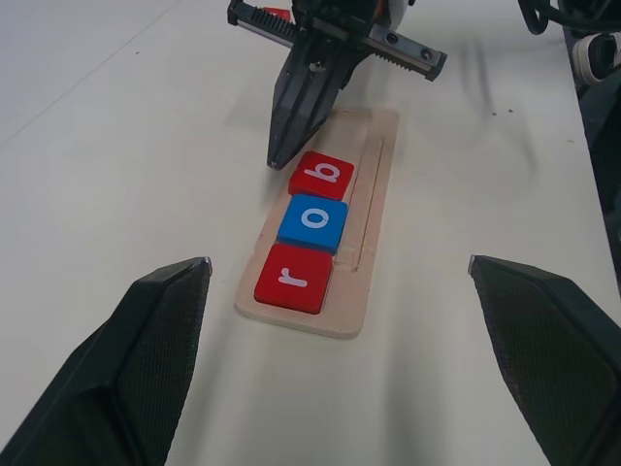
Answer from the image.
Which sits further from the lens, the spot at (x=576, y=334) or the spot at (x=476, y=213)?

spot at (x=476, y=213)

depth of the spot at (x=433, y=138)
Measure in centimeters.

25.0

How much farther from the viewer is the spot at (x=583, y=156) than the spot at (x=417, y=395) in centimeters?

8.4

